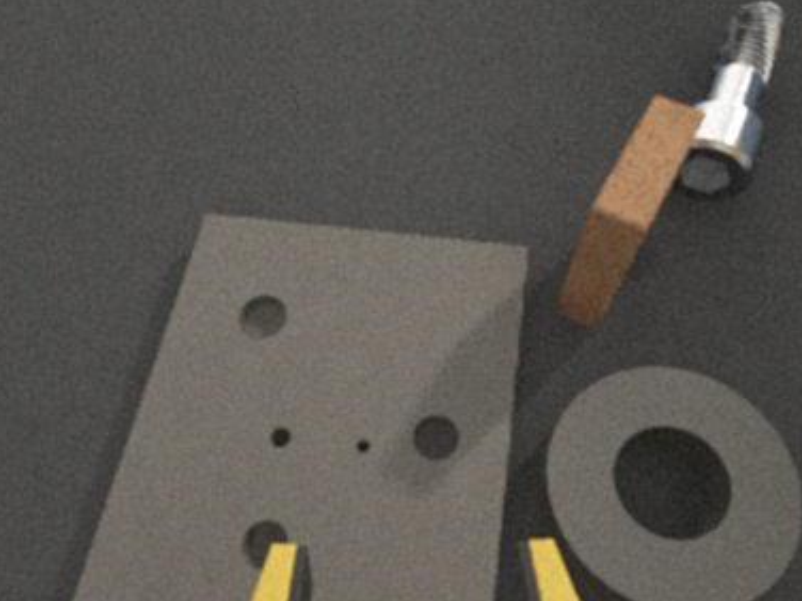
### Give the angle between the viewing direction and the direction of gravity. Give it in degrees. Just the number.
28

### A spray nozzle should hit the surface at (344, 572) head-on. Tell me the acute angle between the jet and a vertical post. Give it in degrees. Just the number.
0

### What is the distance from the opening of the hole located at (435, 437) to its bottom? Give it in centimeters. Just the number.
1

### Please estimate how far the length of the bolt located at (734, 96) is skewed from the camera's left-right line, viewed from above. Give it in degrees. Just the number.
64

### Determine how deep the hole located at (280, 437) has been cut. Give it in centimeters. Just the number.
1

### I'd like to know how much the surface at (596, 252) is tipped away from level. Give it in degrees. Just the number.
90

